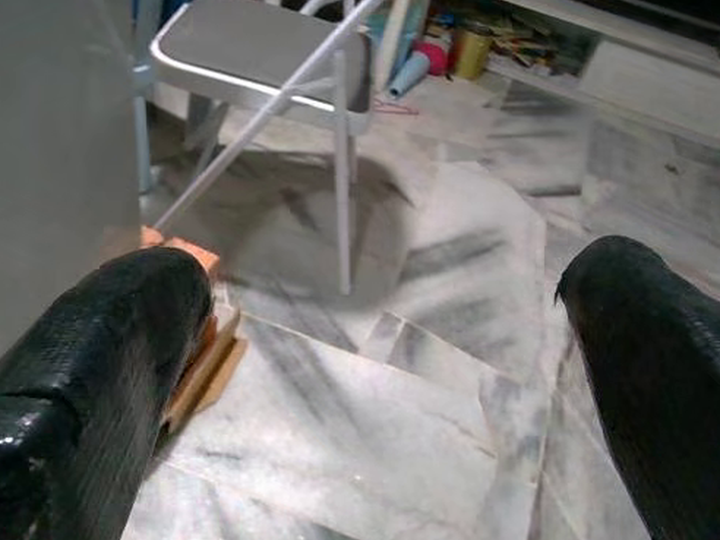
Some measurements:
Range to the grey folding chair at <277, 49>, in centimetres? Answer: 101.0 cm
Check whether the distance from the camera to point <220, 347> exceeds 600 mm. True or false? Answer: True
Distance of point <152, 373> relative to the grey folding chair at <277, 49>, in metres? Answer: 1.017 m
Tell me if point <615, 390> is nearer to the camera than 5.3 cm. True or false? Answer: False
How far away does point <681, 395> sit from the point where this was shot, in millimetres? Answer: 73 mm
